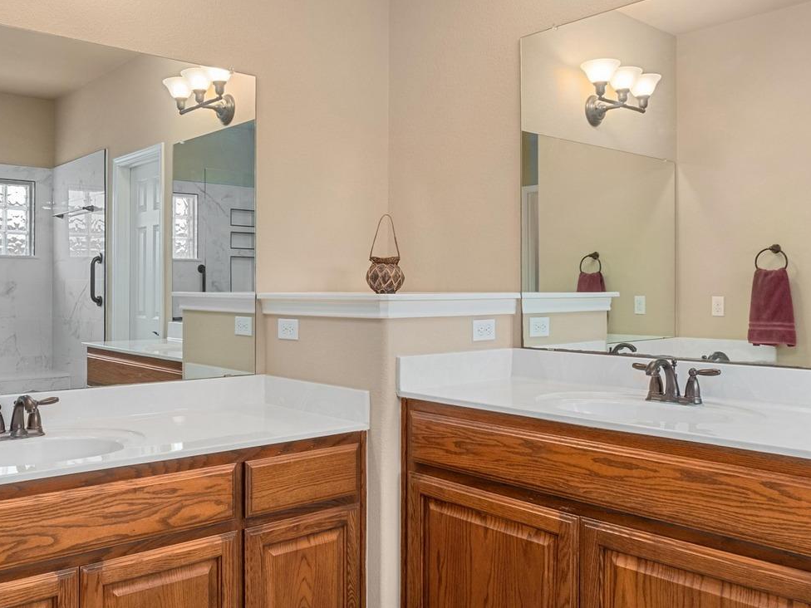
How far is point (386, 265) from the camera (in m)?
2.69
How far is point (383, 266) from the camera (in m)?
2.69
